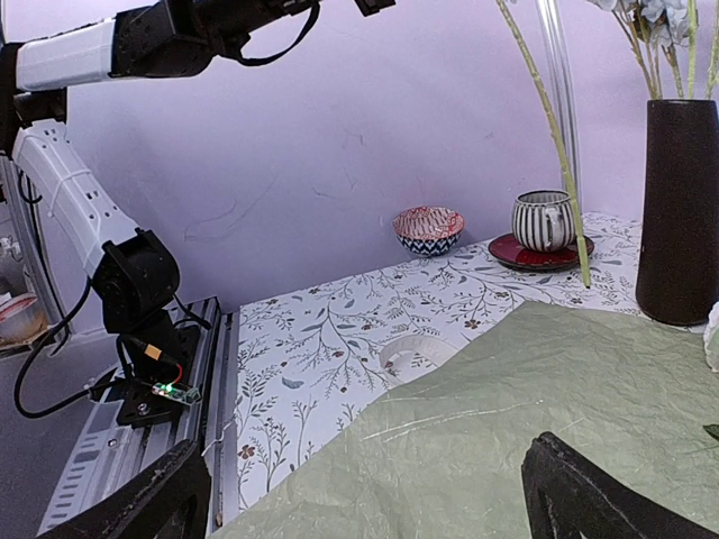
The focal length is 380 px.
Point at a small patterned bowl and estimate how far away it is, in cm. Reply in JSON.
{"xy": [428, 230], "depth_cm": 62.5}
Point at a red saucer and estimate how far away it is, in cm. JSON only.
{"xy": [506, 247], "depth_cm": 54.2}
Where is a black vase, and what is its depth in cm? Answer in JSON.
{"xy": [677, 280], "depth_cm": 27.1}
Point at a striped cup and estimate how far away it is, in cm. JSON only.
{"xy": [543, 224], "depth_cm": 47.6}
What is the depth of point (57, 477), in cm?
22.5
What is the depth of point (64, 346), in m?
0.493
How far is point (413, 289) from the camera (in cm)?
49.9
